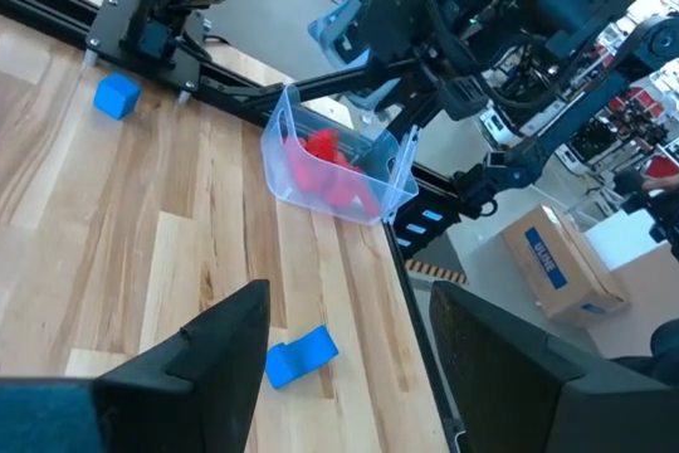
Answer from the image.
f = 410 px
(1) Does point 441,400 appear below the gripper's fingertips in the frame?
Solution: Yes.
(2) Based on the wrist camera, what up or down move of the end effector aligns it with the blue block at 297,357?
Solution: 6.6 inches down.
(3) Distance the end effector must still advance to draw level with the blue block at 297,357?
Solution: ~7.7 inches.
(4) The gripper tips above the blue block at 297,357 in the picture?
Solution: Yes.
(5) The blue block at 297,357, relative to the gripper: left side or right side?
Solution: Left.
